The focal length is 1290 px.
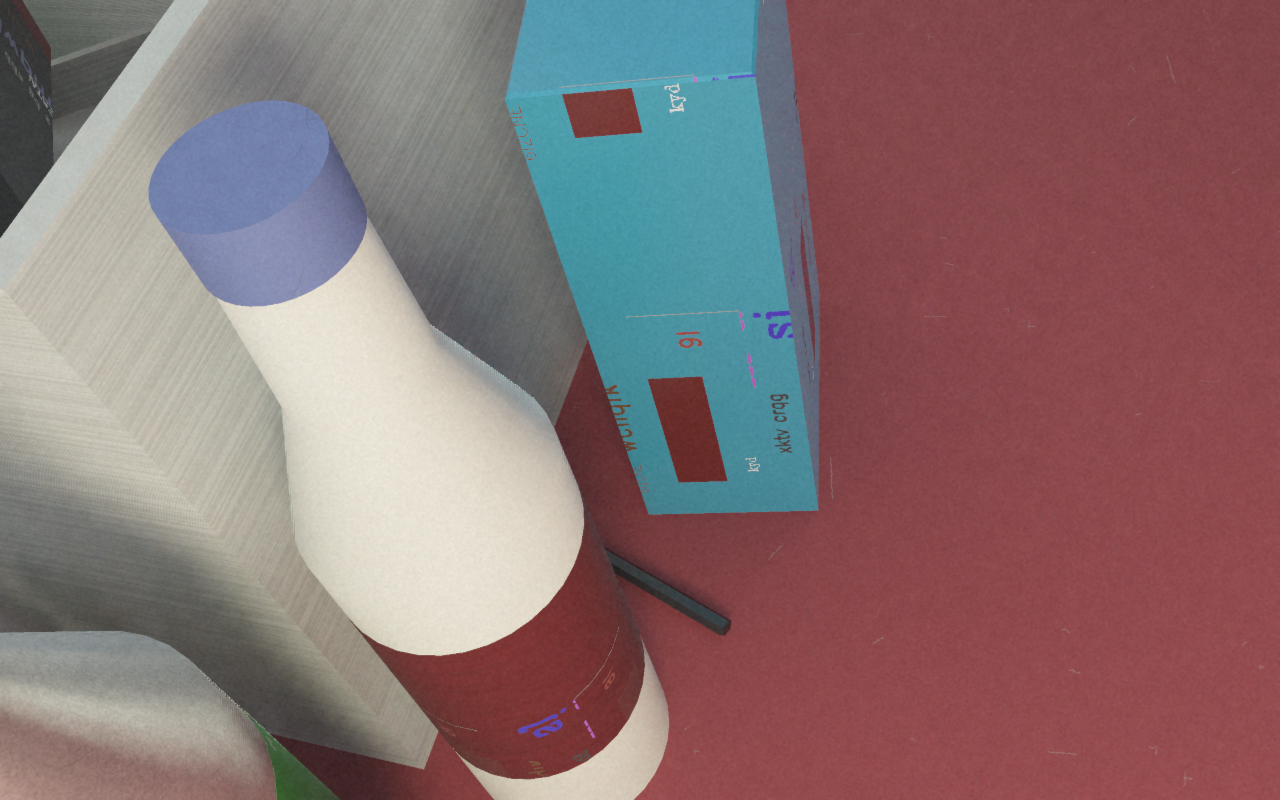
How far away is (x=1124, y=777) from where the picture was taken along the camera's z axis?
0.349 meters

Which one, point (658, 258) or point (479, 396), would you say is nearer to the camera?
point (479, 396)

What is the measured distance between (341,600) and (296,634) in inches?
2.16

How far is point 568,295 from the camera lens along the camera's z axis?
1.485ft

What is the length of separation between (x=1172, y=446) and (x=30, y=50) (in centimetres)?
38.5

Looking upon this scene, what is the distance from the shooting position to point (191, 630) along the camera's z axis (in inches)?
13.35

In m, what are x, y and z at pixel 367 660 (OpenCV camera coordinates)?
(-0.073, 0.070, 0.347)

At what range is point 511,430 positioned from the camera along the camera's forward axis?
0.260 meters

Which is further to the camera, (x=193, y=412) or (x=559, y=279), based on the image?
(x=559, y=279)

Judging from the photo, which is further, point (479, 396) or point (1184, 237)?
point (1184, 237)

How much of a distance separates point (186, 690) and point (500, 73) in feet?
0.697

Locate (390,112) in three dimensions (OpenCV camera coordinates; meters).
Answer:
(-0.063, -0.072, 0.324)

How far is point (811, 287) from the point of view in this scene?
424 mm

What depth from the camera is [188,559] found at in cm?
29.6

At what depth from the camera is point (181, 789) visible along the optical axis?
22.2 cm

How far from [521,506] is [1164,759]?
0.203 m

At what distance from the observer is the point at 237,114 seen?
0.697 ft

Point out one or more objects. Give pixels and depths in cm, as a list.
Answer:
- box (683, 236): 31.6 cm
